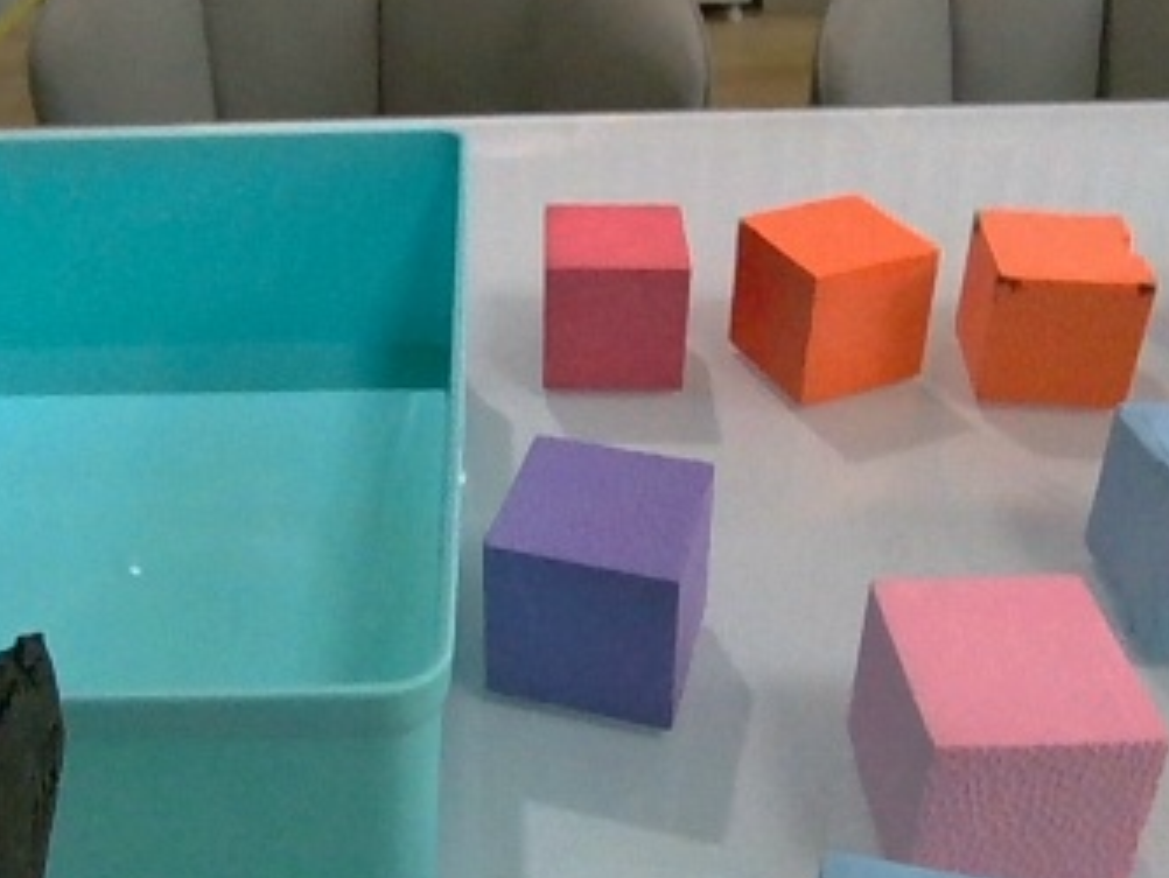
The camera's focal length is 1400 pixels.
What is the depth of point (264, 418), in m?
0.576
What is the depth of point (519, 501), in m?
0.420
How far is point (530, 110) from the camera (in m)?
1.039
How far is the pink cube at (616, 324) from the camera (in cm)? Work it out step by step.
Real span ≈ 7.8 cm
Opposite edges: (616, 204), (616, 390)
Span in pixels = 390 - 204 = 186 px
Distance from the camera = focal length * real span / span in pixels = 1400 * 7.8 / 186 = 58.7 cm
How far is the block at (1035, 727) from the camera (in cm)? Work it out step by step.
Real span ≈ 8.2 cm
Opposite edges: (854, 695), (1168, 752)
Span in pixels = sqrt((1168 - 854)^2 + (752 - 695)^2) = 319 px
Distance from the camera = focal length * real span / span in pixels = 1400 * 8.2 / 319 = 36.0 cm
